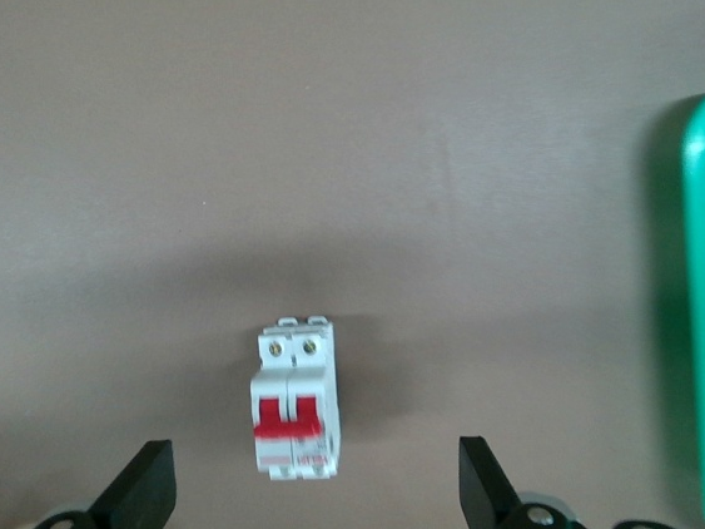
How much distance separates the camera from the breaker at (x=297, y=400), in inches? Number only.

8.9

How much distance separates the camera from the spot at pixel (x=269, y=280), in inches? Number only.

11.3

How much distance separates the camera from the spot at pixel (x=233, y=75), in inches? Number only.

10.9

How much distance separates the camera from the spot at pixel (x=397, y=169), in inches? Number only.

10.9

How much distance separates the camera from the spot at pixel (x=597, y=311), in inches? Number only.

11.0

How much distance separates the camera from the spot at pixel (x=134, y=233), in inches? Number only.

11.3

